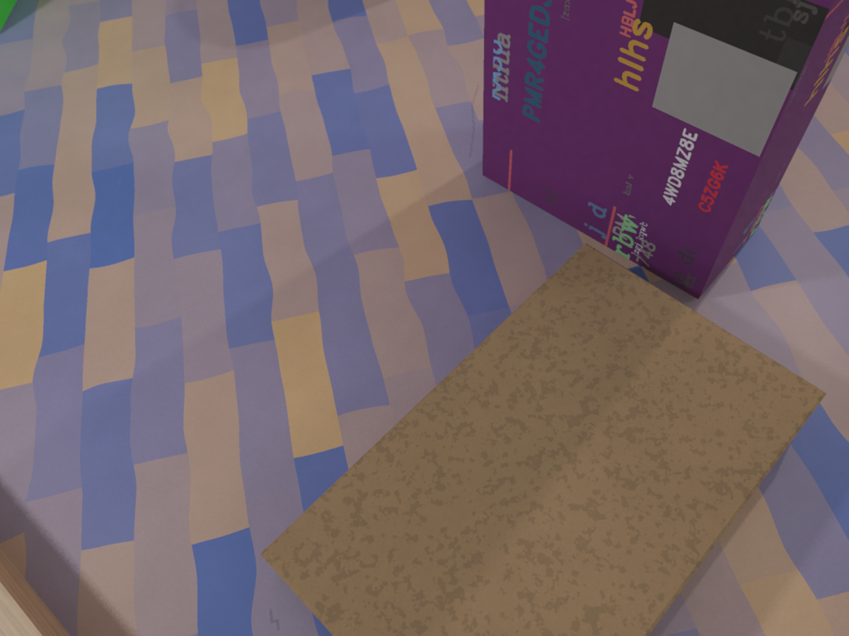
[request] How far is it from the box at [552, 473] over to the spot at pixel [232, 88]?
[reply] 22.8 centimetres
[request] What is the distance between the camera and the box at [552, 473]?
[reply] 18.8 centimetres
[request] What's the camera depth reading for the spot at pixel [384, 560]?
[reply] 17.8 centimetres
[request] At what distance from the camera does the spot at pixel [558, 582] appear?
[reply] 17.3 centimetres
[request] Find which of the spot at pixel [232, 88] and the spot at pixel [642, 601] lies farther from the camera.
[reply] The spot at pixel [232, 88]
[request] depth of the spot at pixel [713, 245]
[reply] 21.8 centimetres
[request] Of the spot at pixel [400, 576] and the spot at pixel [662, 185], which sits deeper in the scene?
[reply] The spot at pixel [662, 185]
